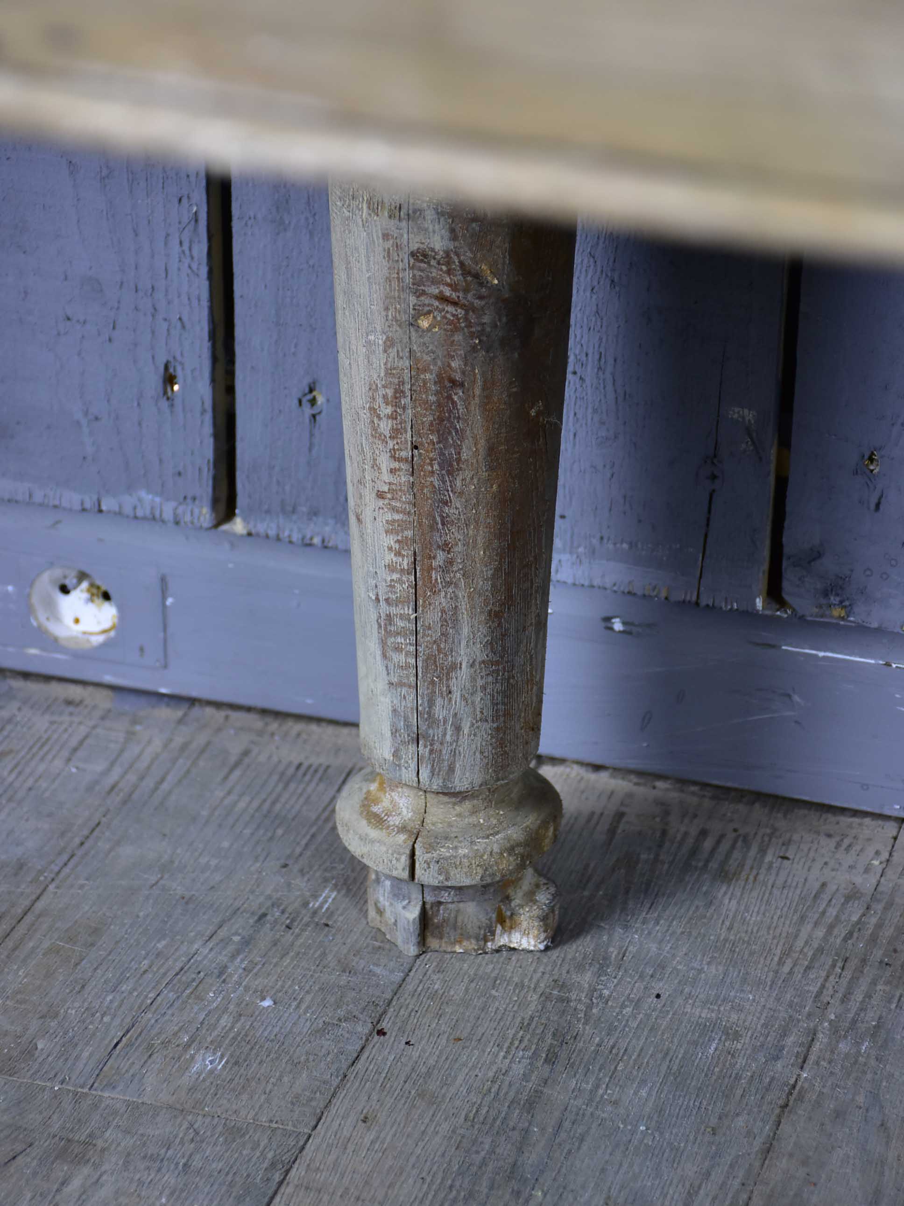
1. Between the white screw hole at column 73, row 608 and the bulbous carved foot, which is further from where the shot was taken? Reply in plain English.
The white screw hole is the farther one.
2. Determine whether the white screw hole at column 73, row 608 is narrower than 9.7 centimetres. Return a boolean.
True
